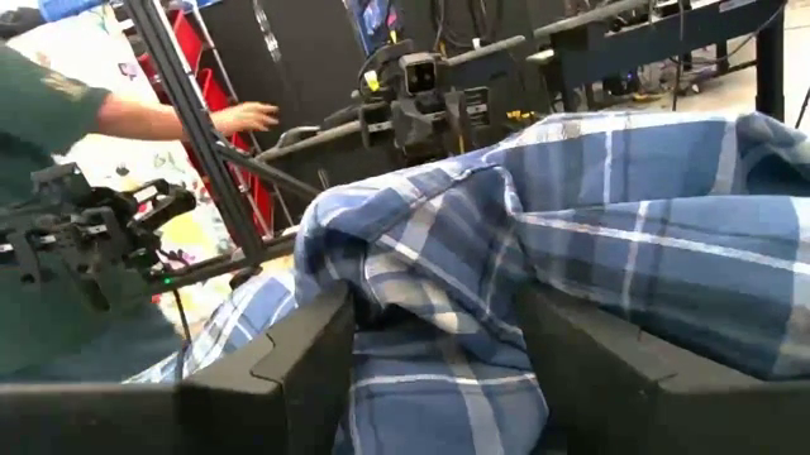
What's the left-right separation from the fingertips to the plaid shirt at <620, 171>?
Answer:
The lateral shift required before the jaws line up with the plaid shirt at <620, 171> is 1.6 in to the right.
